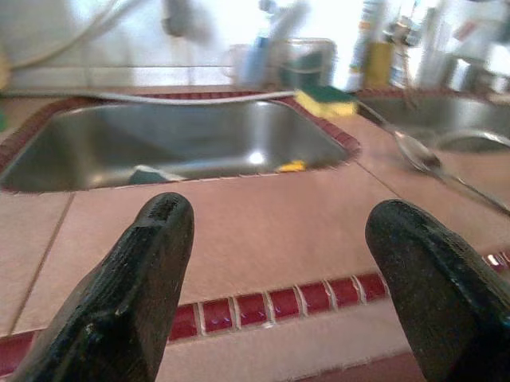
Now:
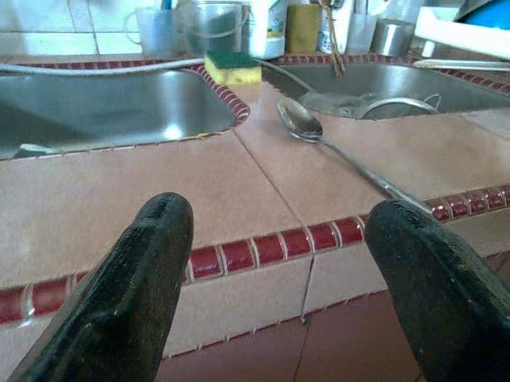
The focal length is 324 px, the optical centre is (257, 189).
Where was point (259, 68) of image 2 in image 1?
[354, 103]
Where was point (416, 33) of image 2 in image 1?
[488, 70]
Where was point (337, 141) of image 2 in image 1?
[457, 174]
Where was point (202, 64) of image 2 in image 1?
[293, 96]
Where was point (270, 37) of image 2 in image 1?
[353, 73]
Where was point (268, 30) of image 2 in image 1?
[352, 67]
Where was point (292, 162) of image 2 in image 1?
[427, 194]
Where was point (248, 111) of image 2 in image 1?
[359, 143]
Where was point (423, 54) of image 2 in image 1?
[495, 90]
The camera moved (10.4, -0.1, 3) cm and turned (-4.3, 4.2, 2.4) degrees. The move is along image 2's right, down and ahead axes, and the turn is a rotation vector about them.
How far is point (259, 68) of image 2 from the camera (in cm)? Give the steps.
Same point in image 1: (354, 103)
Lens distortion: small
Without the rotation = (354, 103) rotated by (4.3, -4.2, -2.4) degrees = (326, 75)
Shift in x = 326 - 259 = 67 px
Pixels from centre = 326 - 257 = 69 px
Depth = (focal length × move right - pixels from centre × move ahead) / shift = (324 × 10.4 - 69 × 3) / 67 = (3369.6 - 207) / 67 = 3162.6 / 67 = 47.2 cm
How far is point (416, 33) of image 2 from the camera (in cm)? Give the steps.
Same point in image 1: (488, 70)
Lens distortion: small
Without the rotation = (488, 70) rotated by (4.3, -4.2, -2.4) degrees = (455, 39)
Shift in x = 455 - 416 = 39 px
Pixels from centre = 455 - 257 = 198 px
Depth = (focal length × move right - pixels from centre × move ahead) / shift = (324 × 10.4 - 198 × 3) / 39 = (3369.6 - 594) / 39 = 2775.6 / 39 = 71.2 cm
